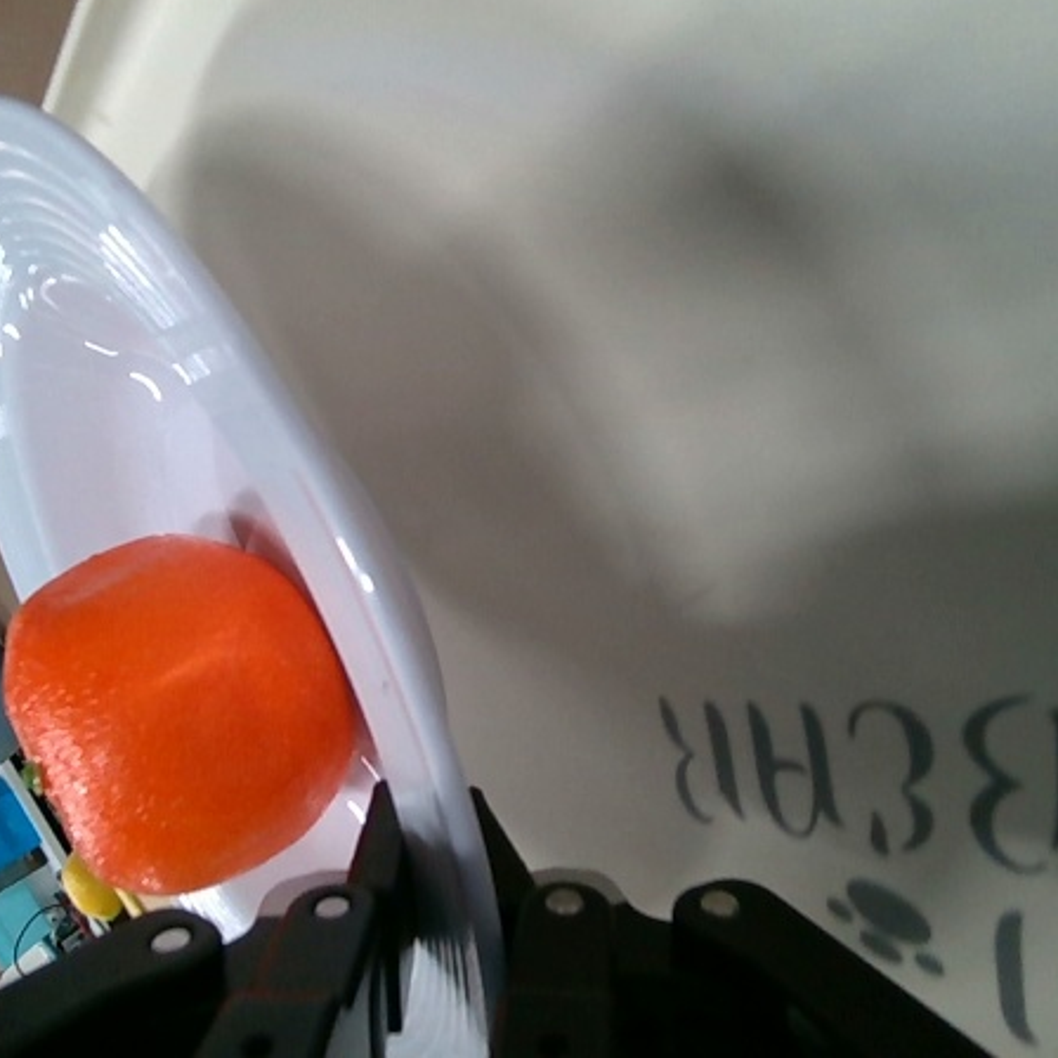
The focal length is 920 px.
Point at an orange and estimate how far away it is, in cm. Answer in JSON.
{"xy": [178, 697], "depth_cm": 15.2}
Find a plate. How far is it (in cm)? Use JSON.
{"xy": [126, 409], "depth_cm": 20.3}
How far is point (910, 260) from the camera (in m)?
0.110
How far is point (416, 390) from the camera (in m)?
0.196
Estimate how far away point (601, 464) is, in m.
0.164
